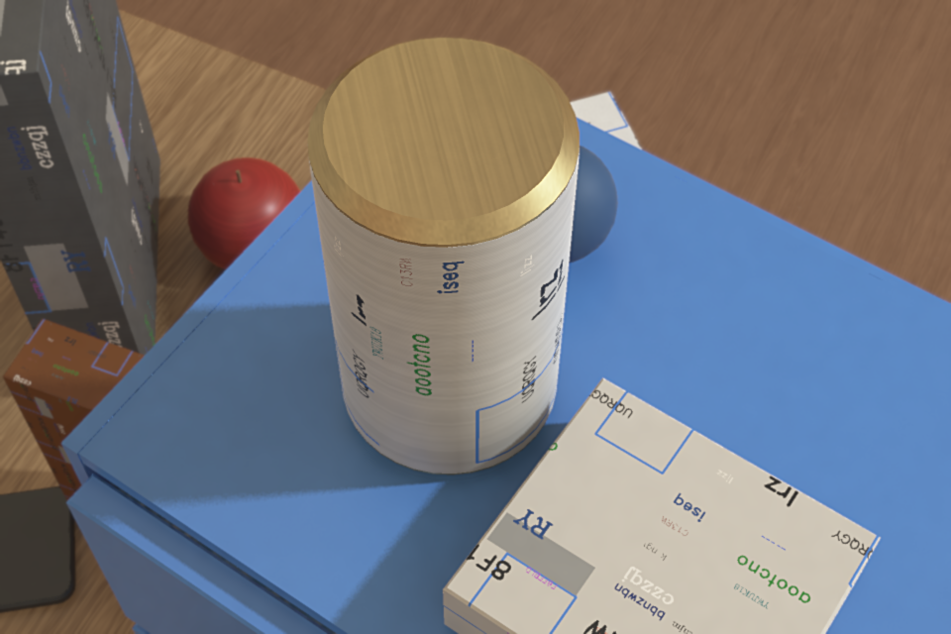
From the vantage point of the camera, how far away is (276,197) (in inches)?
36.53

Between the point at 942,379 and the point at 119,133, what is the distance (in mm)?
576

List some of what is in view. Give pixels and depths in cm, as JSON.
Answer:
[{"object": "box", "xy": [654, 539], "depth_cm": 38.8}]

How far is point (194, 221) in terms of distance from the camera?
3.061 feet

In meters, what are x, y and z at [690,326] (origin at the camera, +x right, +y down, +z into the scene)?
(0.069, 0.003, 0.458)

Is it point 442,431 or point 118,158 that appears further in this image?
point 118,158

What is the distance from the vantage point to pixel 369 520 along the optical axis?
420mm

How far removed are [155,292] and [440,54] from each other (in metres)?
0.638

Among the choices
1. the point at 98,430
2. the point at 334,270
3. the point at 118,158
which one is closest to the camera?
the point at 334,270

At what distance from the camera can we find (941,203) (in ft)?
5.935

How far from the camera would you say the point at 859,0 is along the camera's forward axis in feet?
6.595

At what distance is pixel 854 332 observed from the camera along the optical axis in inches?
17.99

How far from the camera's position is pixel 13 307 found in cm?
95.8

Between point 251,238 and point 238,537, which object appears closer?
point 238,537

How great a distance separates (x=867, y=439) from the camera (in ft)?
1.428

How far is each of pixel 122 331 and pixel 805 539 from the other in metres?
0.562

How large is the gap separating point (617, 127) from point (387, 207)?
0.468m

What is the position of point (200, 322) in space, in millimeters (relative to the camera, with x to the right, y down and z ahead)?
(-88, 2, 458)
